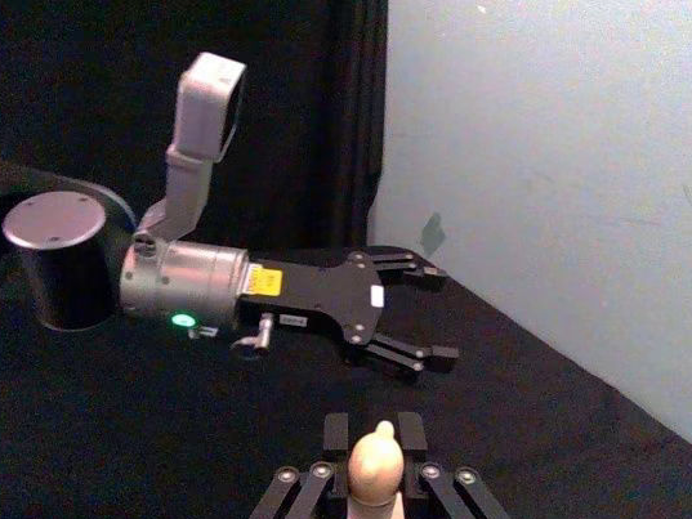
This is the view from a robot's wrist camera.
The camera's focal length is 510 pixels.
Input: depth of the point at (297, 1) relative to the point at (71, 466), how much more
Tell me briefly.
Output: Roughly 52 cm farther from the camera.
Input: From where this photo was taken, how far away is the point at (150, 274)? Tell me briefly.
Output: 32 cm, roughly.
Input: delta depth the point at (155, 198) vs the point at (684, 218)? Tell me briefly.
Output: Just about 44 cm.
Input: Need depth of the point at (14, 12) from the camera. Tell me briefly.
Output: The camera is 72 cm from the point at (14, 12).
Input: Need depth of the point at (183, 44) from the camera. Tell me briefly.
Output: I'd estimate 82 cm.
